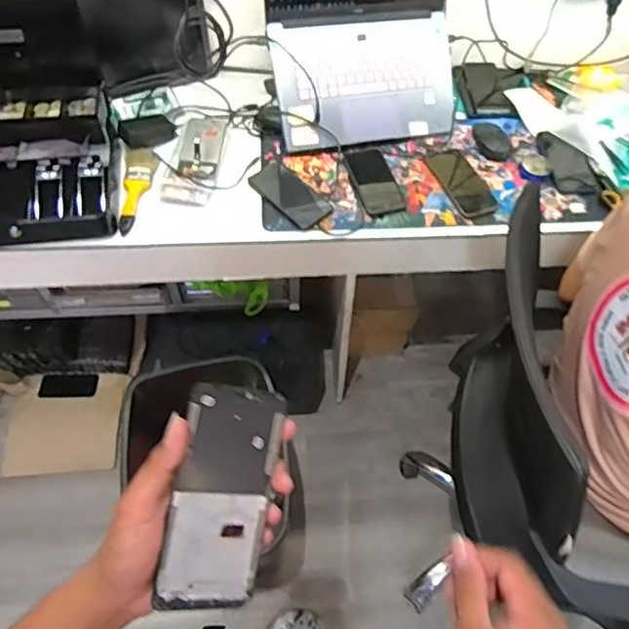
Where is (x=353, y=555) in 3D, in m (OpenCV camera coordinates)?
(0.101, 0.614, 1.381)

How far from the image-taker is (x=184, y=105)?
1.128m

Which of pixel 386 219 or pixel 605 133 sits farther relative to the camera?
pixel 605 133

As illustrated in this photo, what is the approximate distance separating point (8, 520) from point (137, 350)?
1.674ft

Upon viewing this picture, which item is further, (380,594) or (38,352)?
(38,352)

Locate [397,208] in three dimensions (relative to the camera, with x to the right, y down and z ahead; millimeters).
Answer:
(156, -198, 1010)

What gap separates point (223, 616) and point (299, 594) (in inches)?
7.26

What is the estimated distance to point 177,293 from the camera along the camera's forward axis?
1281 millimetres

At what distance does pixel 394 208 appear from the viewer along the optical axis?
3.311 feet

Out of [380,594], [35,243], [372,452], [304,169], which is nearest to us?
[35,243]

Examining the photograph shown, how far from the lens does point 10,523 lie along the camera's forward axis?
4.513 feet

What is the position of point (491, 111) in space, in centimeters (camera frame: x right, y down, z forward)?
(38.5, -43.9, 116.3)

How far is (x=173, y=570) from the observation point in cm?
39.4

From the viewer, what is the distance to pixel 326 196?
3.363 ft

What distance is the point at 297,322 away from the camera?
1352 millimetres

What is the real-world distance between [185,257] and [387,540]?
0.888 meters

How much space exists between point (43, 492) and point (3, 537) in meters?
0.123

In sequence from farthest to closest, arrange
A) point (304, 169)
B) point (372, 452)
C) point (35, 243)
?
point (372, 452)
point (304, 169)
point (35, 243)

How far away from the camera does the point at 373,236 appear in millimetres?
992

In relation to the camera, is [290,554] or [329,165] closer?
[329,165]

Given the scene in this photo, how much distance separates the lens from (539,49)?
113.1cm

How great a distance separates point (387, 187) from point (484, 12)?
1.369ft

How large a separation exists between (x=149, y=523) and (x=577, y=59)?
1241 millimetres
